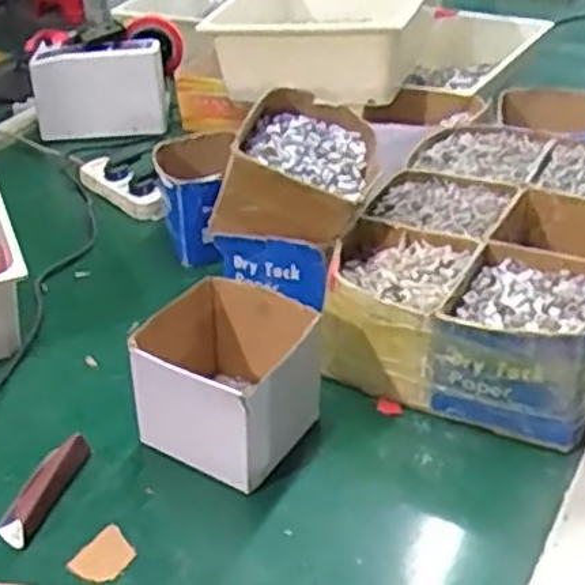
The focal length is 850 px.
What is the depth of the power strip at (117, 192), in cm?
122.4
